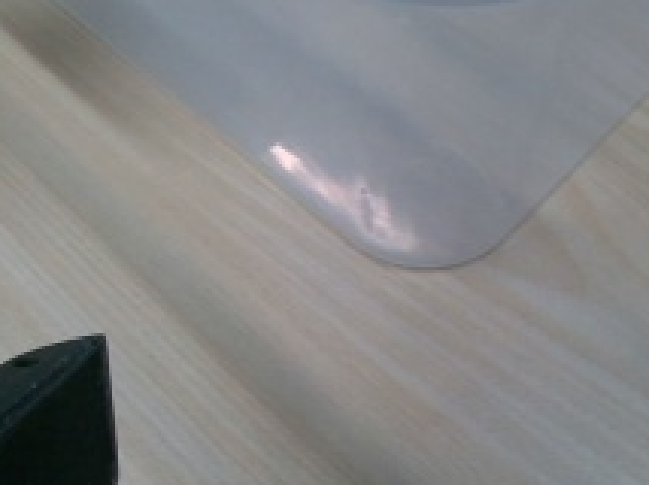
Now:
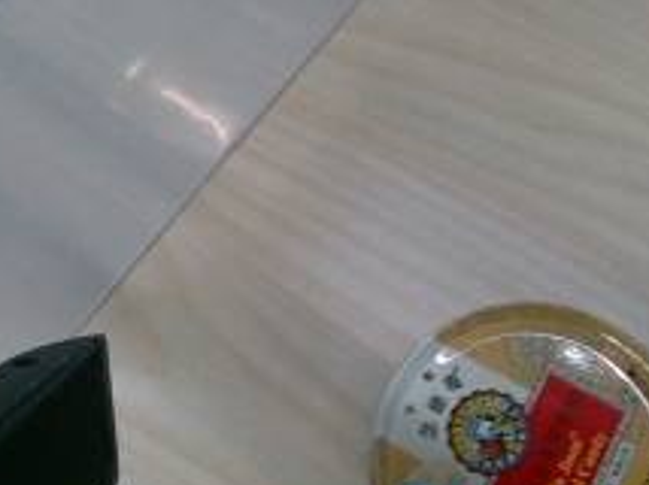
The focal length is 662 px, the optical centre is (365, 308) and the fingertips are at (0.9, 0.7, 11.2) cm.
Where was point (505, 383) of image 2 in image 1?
out of view
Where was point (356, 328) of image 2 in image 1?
out of view
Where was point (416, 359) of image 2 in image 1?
out of view
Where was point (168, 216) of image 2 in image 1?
[577, 157]
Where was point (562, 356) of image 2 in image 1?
out of view
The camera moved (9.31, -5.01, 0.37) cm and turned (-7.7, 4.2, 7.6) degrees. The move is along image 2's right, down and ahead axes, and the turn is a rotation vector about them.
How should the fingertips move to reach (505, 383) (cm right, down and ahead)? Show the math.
Match in image 1: out of view, so can't triangulate
Depth ≈ 14.4 cm
Right of the camera = (x − centre x) × depth / focal length = (505 − 365) × 14.4 / 662 = 3.0 cm
Down from the camera = (y − centre y) × depth / focal length = (383 − 308) × 14.4 / 662 = 1.6 cm
From the fingertips = (right, down, depth) − fingertips = (3.0, 1.6, 14.4) − (0.9, 0.7, 11.2) = (2.1, 0.9, 3.2) cm
Would the fingertips close on that exact spot? no
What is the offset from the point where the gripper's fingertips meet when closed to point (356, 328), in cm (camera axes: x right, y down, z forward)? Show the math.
Match in image 1: out of view, so can't triangulate
Depth ≈ 17.2 cm
Right of the camera = (x − centre x) × depth / focal length = (356 − 365) × 17.2 / 662 = -0.2 cm
Down from the camera = (y − centre y) × depth / focal length = (328 − 308) × 17.2 / 662 = 0.5 cm
From the fingertips = (right, down, depth) − fingertips = (-0.2, 0.5, 17.2) − (0.9, 0.7, 11.2) = (-1.1, -0.2, 6.0) cm
Would the fingertips close on that exact spot? no
